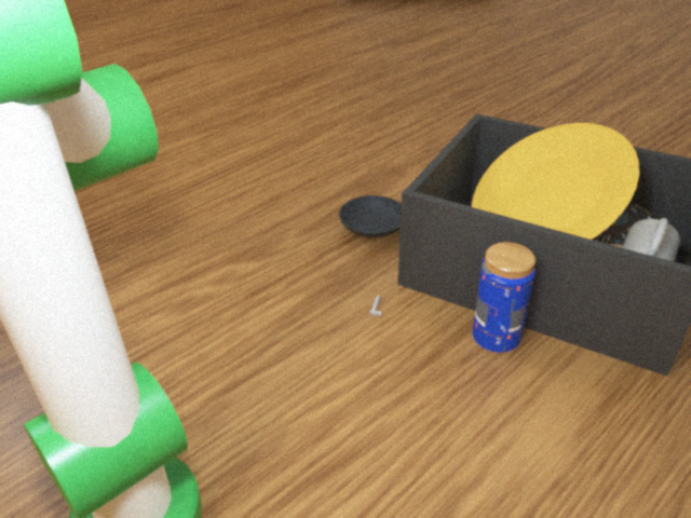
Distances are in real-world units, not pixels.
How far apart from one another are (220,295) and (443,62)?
1.093 meters

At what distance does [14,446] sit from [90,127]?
1.500 ft

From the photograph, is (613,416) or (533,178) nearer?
(613,416)

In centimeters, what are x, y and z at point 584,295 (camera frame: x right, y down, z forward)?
(31.8, 4.8, 84.3)

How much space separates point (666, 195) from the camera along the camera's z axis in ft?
3.304

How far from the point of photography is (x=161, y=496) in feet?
2.128

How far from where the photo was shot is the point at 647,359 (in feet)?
2.785

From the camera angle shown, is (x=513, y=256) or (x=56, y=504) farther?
(x=513, y=256)

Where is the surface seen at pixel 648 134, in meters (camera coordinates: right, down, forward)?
(0.671, -0.276, 1.405)

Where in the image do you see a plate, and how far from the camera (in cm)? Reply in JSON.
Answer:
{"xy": [563, 179], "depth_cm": 95.5}

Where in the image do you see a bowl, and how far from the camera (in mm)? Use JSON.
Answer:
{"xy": [371, 216], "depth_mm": 1156}

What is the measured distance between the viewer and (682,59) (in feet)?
5.763

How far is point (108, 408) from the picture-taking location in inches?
21.22

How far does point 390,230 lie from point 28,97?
29.20 inches

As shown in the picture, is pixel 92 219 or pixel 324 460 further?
pixel 92 219

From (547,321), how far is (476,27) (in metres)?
1.385

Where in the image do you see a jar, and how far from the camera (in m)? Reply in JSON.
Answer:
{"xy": [503, 297], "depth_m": 0.819}

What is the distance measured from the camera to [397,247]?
3.563 ft

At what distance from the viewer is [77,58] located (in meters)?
0.386

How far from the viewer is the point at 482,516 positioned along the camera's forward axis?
69.3 cm
